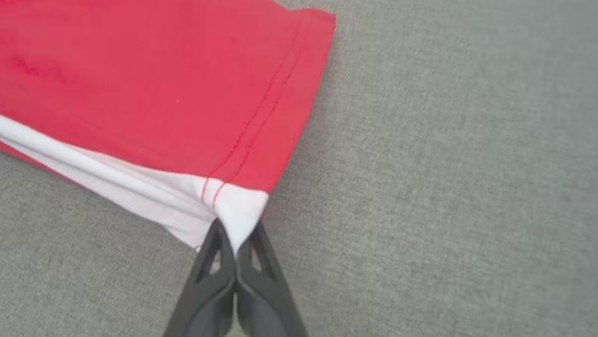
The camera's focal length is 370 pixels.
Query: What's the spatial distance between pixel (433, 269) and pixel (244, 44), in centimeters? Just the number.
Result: 13
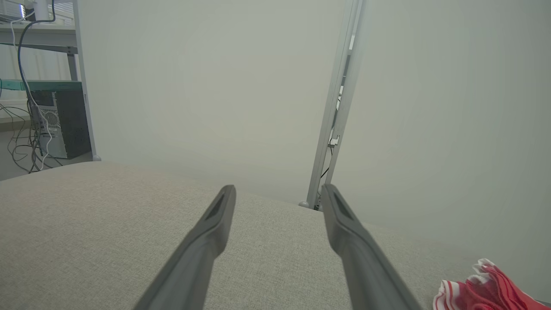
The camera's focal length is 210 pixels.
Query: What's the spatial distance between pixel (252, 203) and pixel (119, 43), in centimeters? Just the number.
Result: 78
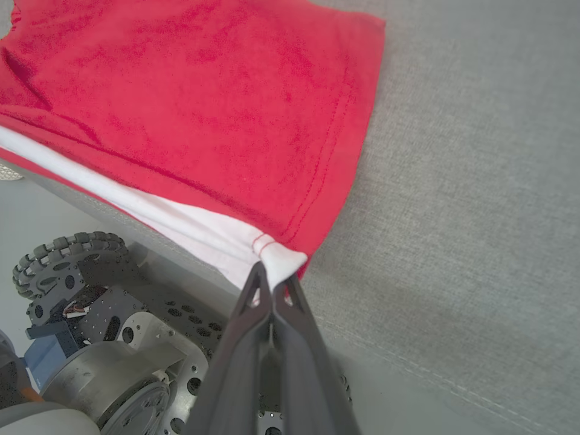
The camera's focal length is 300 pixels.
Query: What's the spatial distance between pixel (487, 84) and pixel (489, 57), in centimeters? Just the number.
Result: 1
